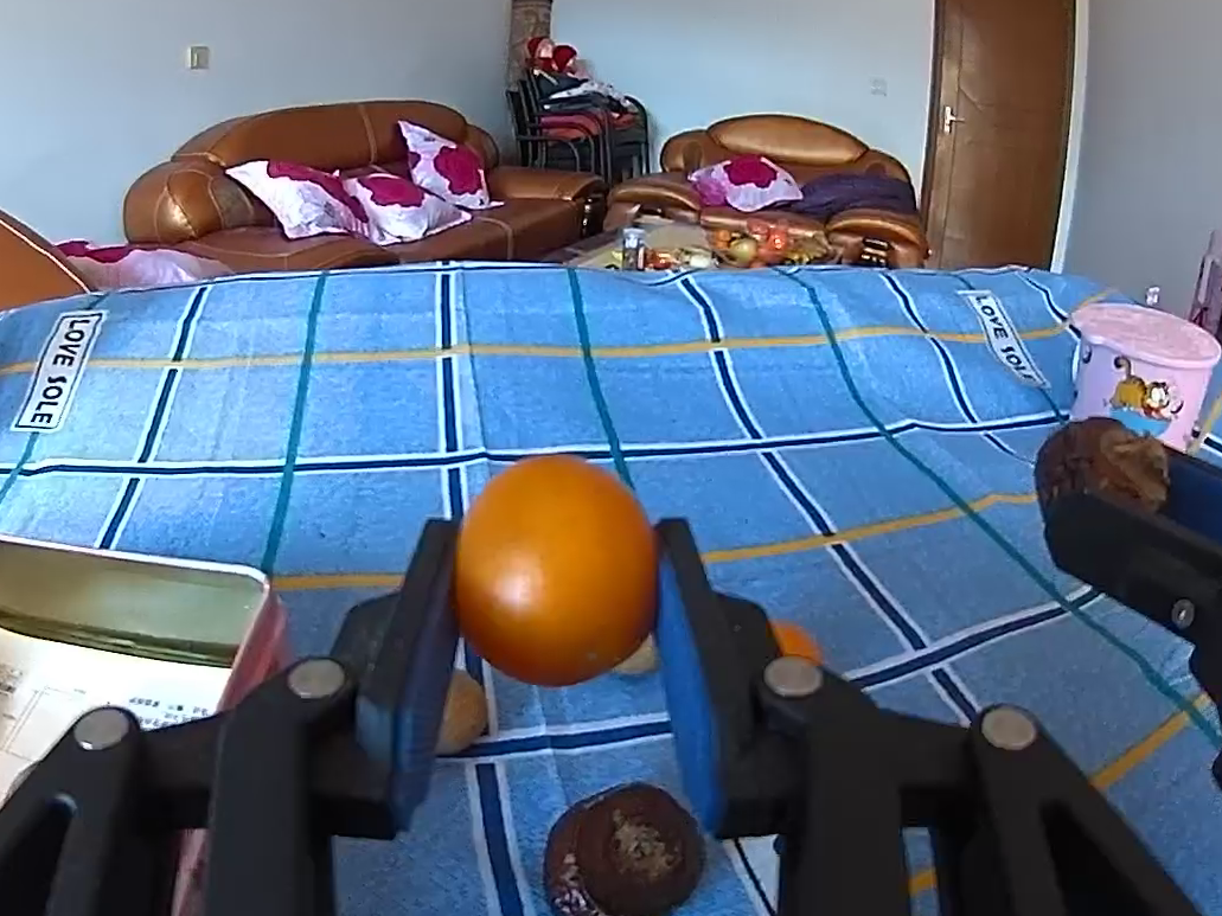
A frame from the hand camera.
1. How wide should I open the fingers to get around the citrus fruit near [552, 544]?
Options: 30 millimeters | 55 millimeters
30 millimeters
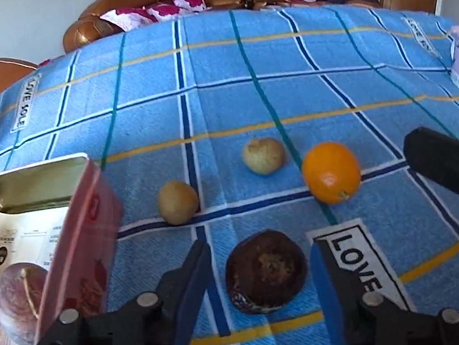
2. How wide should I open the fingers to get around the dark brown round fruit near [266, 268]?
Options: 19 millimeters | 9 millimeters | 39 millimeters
39 millimeters
